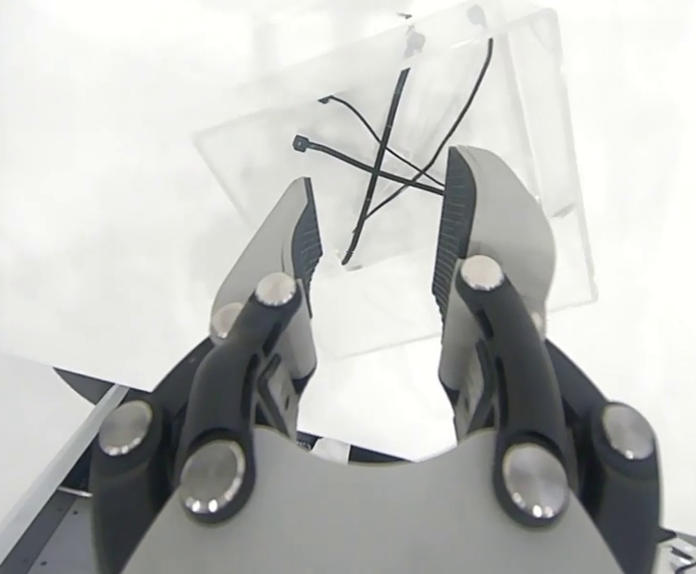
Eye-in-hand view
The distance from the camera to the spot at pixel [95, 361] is 25 centimetres.
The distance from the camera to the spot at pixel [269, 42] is 13 centimetres.
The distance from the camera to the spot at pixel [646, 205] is 16 centimetres.
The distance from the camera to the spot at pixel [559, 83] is 13 centimetres.
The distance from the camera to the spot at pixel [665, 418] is 25 centimetres.
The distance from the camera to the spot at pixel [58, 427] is 155 centimetres.
